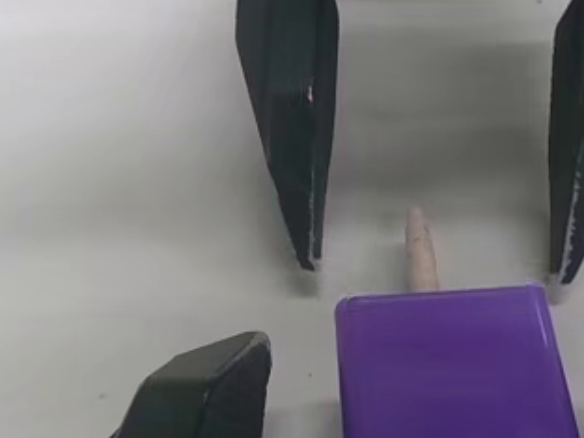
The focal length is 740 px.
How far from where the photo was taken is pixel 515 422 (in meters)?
0.083

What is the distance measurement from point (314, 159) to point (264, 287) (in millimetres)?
24

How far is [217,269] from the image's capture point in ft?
0.435

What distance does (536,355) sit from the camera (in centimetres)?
8.8

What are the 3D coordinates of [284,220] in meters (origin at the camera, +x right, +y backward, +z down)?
(-0.001, -0.138, 0.000)

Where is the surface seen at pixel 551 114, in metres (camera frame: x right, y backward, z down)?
(0.047, -0.129, -0.019)

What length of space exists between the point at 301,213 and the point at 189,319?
2.6 cm

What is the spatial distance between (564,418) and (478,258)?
49 mm

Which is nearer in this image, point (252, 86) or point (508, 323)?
point (508, 323)

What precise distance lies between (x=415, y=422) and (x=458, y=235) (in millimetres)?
55

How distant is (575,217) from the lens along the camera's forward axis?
0.379ft

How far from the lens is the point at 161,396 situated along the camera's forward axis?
7.4 cm

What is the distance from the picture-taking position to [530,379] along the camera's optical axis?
86mm

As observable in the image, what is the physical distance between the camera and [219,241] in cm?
13.7

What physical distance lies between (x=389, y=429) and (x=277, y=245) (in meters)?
0.056

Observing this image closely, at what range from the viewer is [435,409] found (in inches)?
3.33

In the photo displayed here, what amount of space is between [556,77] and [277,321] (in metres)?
0.066

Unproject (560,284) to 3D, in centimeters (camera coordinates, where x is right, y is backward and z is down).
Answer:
(4.6, -12.1, 1.1)

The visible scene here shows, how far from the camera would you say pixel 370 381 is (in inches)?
3.43
